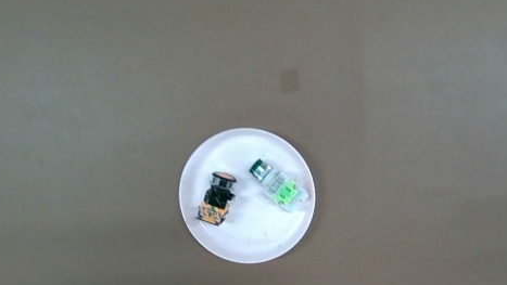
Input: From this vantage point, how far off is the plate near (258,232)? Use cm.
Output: 59.5 cm.
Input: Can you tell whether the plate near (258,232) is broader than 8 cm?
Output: Yes.
